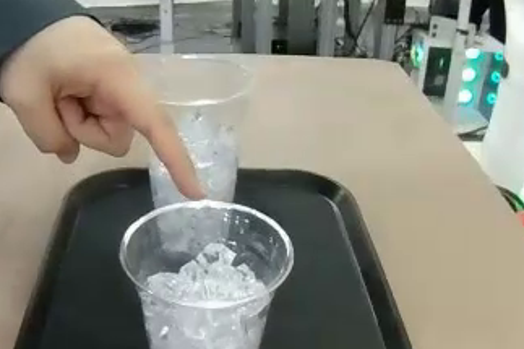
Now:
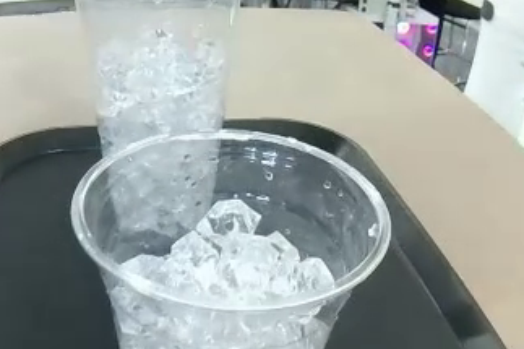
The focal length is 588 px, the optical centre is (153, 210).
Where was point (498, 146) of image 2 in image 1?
[478, 197]
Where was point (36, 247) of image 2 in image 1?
[105, 257]
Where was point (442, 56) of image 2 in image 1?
hidden
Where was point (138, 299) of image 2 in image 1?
[154, 299]
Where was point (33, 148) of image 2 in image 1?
[108, 182]
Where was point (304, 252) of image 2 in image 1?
[258, 276]
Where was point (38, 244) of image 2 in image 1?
[106, 255]
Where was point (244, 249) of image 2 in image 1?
[220, 272]
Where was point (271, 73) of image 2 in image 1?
[303, 125]
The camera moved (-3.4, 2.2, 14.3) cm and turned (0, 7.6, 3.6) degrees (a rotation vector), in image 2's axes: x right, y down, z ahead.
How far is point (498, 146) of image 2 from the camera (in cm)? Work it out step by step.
Same point in image 1: (478, 197)
Lens distortion: too large to triangulate
Depth ≈ 43.1 cm
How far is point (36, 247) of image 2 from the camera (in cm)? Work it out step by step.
Same point in image 1: (105, 257)
Lens distortion: small
With the camera's turn undone = (105, 257) rotated by (0, -7.6, -3.6) degrees = (28, 263)
Parallax in y = 263 - 247 = 16 px
Pixels from centre = 263 - 210 = 53 px
Depth = (focal length · move down - pixels from centre · move ahead) / parallax = (588 · 2.2 - 53 · 14.3) / 16 = (1293.6 - 757.9) / 16 = 535.7 / 16 = 33.5 cm
